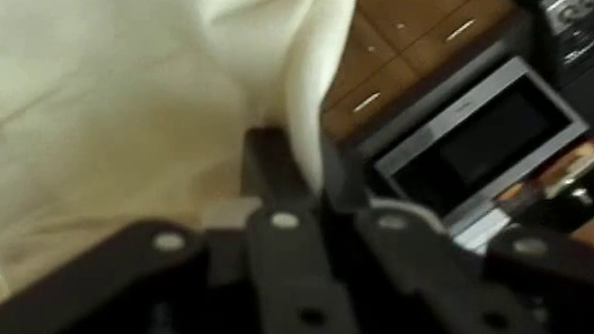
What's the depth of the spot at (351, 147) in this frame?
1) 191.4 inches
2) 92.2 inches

2

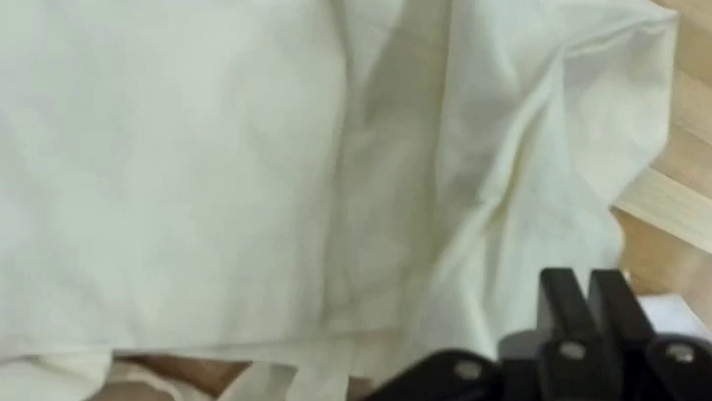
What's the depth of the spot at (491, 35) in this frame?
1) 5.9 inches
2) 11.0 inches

2

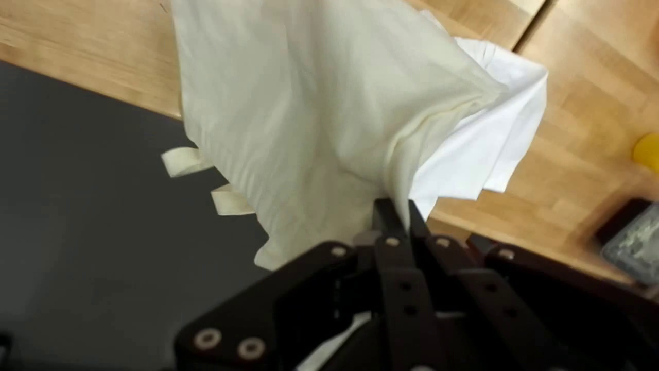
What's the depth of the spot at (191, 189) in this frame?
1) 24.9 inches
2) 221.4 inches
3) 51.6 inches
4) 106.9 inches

3

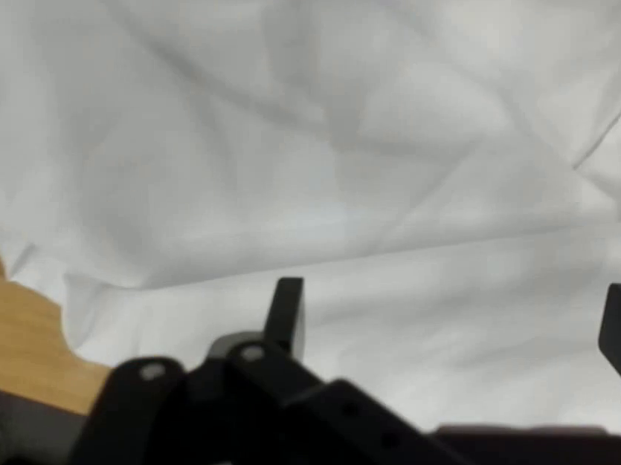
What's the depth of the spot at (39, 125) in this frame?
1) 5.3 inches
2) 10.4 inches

2

